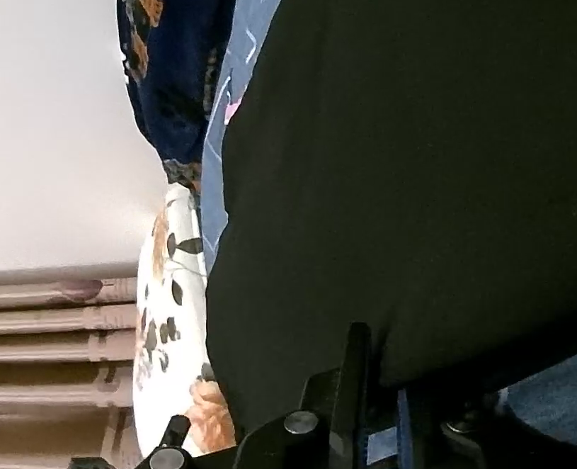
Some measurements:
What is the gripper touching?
Dark, plain fabric

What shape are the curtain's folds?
Long, rounded ridges

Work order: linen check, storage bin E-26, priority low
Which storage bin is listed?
E-26

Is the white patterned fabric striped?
No, it has a floral print

How far is the pillow located at column 173, row 296 from where the picture was taken? (in inches)
33.3 inches

